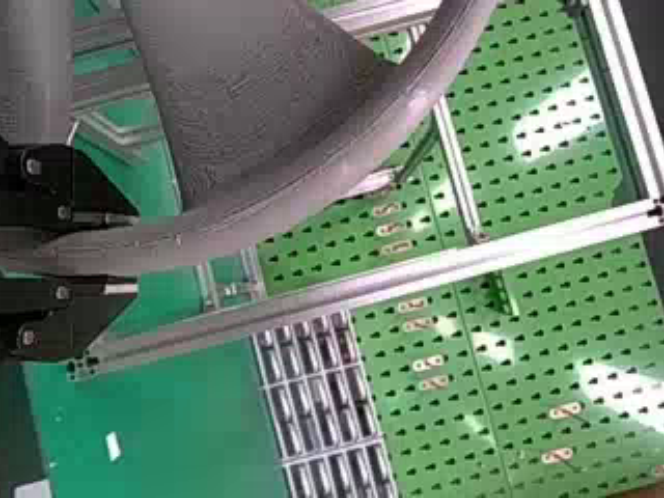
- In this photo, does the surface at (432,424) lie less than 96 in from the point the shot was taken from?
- Yep.
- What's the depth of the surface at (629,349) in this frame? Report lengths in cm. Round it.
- 115 cm.
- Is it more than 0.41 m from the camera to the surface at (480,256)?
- Nope.
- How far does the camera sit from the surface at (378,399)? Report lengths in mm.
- The depth is 1123 mm.
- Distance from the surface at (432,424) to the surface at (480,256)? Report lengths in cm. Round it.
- Approximately 93 cm.
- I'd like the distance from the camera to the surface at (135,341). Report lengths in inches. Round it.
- About 12 in.
